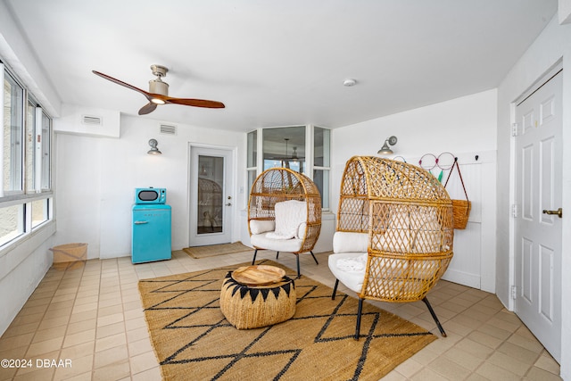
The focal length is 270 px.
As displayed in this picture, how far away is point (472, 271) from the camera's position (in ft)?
10.7

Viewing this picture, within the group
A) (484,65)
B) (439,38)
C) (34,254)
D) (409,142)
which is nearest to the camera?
(439,38)

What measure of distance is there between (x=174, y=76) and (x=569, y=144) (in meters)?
3.30

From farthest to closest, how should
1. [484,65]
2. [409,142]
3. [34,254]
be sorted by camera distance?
[409,142] → [34,254] → [484,65]

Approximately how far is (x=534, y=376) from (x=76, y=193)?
5574 mm

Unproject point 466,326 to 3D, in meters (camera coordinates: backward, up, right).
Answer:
(-2.29, -1.17, 1.56)

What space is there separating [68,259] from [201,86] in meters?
3.15

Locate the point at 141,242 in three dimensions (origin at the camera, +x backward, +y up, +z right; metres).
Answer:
(-4.04, -0.79, -2.19)

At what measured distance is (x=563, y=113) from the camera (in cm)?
167

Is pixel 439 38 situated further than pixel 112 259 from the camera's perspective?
No

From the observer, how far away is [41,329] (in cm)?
216

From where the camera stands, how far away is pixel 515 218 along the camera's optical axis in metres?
2.53

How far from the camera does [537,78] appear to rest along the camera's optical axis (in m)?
2.08

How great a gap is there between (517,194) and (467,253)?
1097 mm

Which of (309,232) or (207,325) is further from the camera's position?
(309,232)

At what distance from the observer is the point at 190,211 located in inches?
201

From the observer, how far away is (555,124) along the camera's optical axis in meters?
1.91

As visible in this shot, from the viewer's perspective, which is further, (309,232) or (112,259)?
(112,259)

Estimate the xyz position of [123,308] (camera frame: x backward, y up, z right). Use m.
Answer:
(-2.56, -1.14, -1.56)

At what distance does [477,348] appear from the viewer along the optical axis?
1969mm

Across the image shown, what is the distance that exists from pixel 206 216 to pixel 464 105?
15.1ft

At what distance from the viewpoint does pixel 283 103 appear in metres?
3.78

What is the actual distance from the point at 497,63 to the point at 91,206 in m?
5.61
